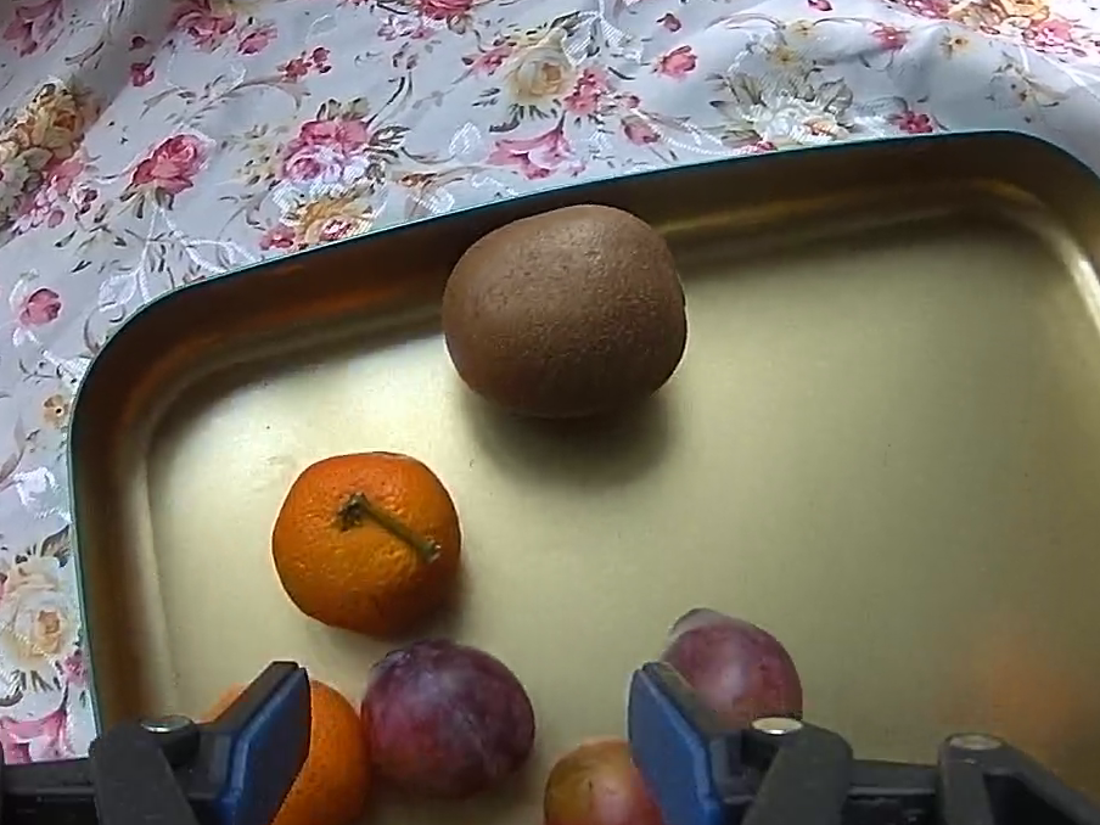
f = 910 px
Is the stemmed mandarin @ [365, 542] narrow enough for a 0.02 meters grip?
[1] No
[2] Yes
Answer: 1
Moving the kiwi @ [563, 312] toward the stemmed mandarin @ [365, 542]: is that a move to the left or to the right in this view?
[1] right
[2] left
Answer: 2
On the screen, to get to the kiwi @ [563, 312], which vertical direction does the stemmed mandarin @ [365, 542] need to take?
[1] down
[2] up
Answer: 2
